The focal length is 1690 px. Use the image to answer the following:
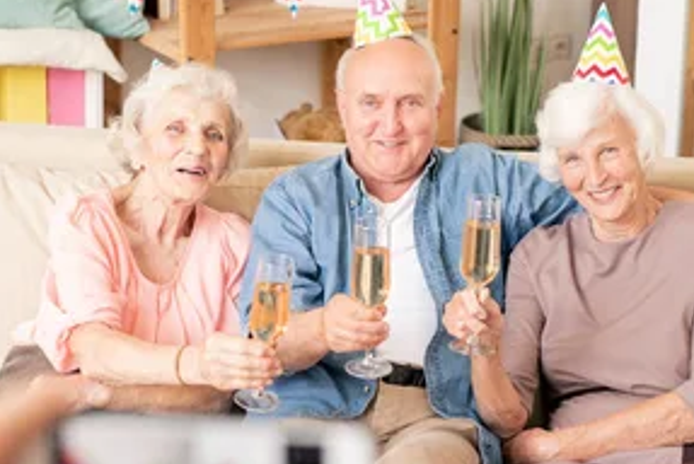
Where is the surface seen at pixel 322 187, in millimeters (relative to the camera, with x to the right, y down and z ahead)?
(-37, -69, 2603)

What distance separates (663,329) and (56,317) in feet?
2.92

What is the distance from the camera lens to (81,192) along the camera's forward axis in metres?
2.68

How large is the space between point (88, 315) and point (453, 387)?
0.55 m

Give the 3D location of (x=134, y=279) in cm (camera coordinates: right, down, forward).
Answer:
(-32, 7, 255)

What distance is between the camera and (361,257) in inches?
91.0

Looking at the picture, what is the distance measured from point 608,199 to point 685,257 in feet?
0.46

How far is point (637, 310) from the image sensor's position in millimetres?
2529

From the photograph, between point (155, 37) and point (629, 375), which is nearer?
point (629, 375)

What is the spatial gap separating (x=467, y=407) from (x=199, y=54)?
150cm

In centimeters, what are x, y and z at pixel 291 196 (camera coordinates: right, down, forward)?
(-9, -5, 259)

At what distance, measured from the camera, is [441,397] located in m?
2.54

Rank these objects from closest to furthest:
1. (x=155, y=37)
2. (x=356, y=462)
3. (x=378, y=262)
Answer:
(x=356, y=462) < (x=378, y=262) < (x=155, y=37)

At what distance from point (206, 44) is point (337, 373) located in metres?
1.40

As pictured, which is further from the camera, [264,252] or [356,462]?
[264,252]

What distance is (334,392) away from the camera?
2.53 meters

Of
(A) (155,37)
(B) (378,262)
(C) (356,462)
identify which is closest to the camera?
(C) (356,462)

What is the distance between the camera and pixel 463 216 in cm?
261

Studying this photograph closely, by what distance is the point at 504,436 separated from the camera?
250 centimetres

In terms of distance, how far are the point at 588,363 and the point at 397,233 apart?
348 millimetres

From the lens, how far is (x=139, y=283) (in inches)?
100

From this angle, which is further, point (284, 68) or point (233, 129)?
point (284, 68)

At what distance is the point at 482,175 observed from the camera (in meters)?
2.66
